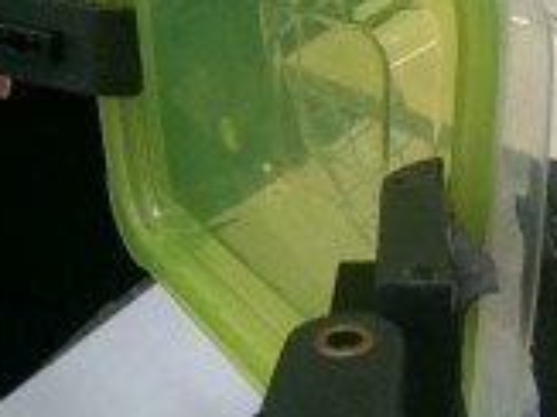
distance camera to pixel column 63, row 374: 577 mm.
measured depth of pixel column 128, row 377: 546 mm.
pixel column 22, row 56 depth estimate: 204 mm.
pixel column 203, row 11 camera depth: 190 mm.
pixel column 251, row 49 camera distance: 181 mm.
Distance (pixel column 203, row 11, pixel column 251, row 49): 18 mm.
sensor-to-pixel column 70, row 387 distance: 563 mm.
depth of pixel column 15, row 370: 1213 mm.
